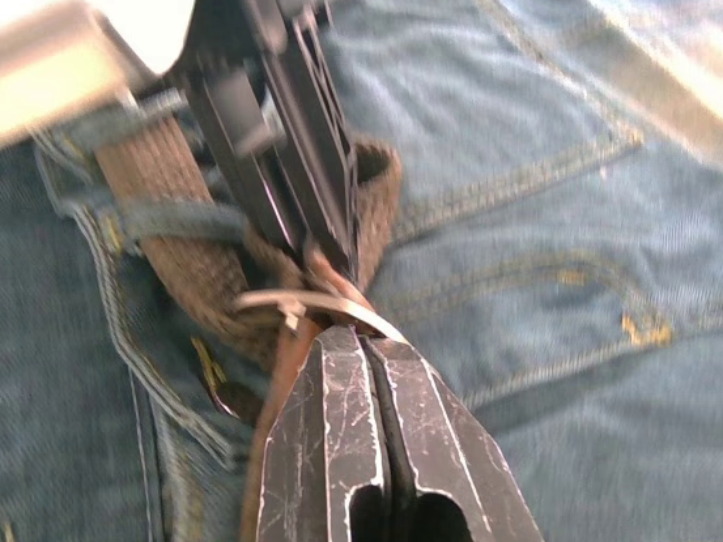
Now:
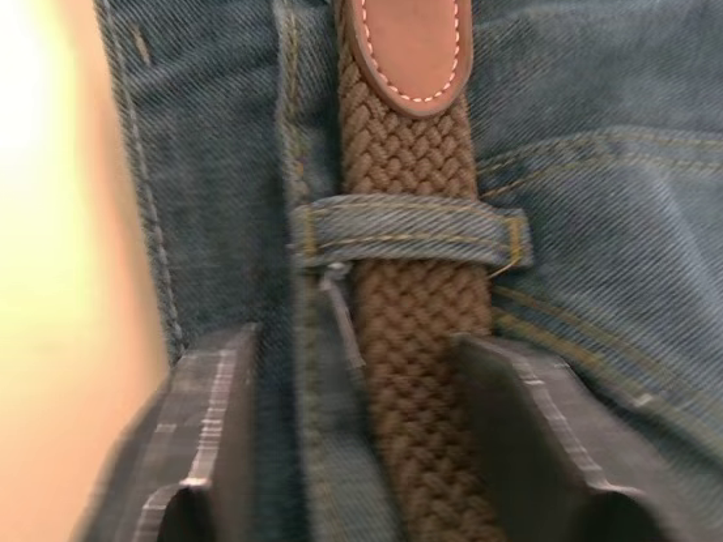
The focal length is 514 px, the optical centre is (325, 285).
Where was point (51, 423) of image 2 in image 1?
out of view
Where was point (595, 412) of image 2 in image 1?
on the gripper
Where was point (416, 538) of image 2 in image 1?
out of view
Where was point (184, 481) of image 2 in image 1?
on the gripper
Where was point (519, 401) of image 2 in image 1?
on the gripper
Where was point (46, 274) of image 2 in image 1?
out of view
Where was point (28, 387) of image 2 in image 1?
out of view
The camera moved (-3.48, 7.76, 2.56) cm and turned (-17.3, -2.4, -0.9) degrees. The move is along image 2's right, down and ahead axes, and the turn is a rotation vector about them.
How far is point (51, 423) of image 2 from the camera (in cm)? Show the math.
Same point in image 1: out of view, so can't triangulate
Estimated depth ≈ 9.1 cm
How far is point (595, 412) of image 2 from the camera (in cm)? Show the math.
Same point in image 1: it moves with the camera, so can't triangulate
Estimated depth ≈ 6.7 cm
